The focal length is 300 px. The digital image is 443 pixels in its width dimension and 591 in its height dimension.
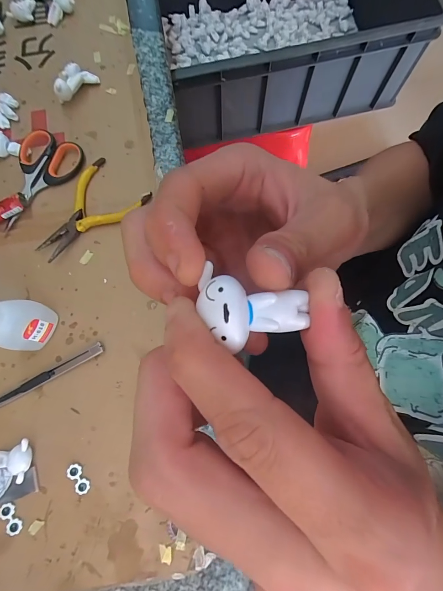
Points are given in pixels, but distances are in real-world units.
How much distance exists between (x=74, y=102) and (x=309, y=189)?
1.171 feet

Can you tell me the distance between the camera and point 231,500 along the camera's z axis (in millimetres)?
75

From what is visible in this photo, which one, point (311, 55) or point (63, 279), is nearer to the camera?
point (63, 279)

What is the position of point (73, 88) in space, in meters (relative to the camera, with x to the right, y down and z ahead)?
(-0.170, -0.237, 0.346)

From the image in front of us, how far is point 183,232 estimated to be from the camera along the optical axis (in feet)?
0.30

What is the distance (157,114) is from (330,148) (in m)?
1.31

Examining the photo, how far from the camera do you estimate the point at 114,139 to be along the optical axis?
1.138 ft

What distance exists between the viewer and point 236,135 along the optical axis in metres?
0.62

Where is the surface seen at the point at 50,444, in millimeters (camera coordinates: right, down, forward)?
(-158, 137, 278)

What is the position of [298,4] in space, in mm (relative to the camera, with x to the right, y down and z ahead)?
(171, -648, 672)

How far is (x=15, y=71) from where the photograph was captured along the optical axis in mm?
372

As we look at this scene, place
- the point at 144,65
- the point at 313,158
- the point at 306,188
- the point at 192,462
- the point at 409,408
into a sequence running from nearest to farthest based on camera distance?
1. the point at 192,462
2. the point at 306,188
3. the point at 409,408
4. the point at 144,65
5. the point at 313,158

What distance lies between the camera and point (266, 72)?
19.04 inches

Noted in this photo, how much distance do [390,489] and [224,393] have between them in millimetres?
49

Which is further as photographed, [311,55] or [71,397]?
[311,55]

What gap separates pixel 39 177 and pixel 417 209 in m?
0.38

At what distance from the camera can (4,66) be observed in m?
0.37

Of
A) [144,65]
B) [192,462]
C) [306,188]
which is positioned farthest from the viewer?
[144,65]

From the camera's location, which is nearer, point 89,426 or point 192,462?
point 192,462

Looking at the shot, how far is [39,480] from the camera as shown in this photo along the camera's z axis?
0.27m

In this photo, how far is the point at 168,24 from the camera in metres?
0.67

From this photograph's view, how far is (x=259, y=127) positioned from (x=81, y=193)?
0.43 m

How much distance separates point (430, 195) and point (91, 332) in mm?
341
